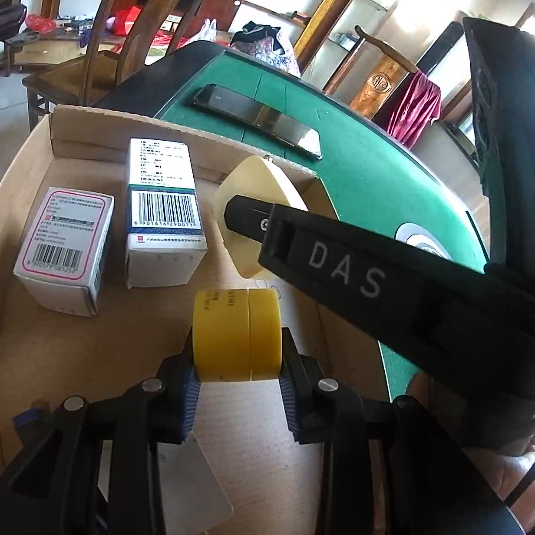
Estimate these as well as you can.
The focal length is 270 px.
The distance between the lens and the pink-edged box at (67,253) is 9 cm.
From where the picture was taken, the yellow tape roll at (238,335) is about 9 cm away.
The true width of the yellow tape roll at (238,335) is 3 cm.
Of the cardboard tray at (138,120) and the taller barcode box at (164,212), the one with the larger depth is the cardboard tray.
